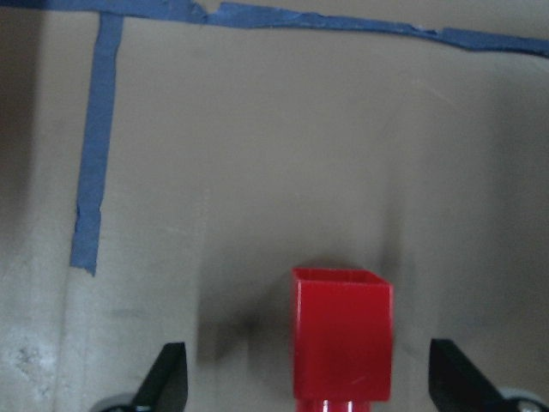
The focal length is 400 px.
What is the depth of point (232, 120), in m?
0.161
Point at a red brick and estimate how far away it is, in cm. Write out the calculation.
Location: (344, 342)
Opposite edges: (293, 339), (392, 339)
Size in pixels = 392 − 293 = 99 px
Physical size ≈ 3.2 cm
Distance from the camera = focal length × physical size ÷ size in pixels = 400 × 3.2 ÷ 99 = 12.9 cm
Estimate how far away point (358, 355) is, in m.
0.127
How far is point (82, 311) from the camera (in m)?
0.157
